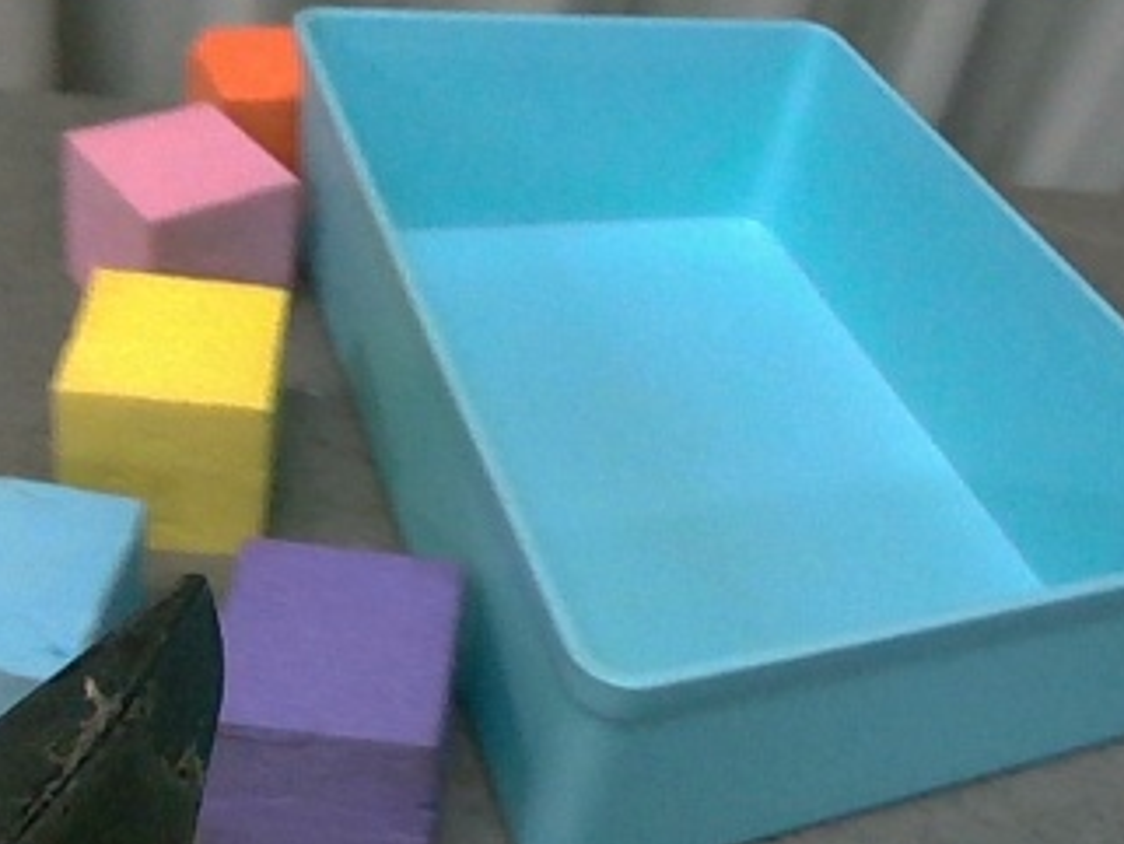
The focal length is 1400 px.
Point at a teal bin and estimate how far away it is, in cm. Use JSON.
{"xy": [933, 688], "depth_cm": 36.1}
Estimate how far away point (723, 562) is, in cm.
48.3
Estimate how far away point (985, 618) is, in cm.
34.1
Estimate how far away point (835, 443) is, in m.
0.549
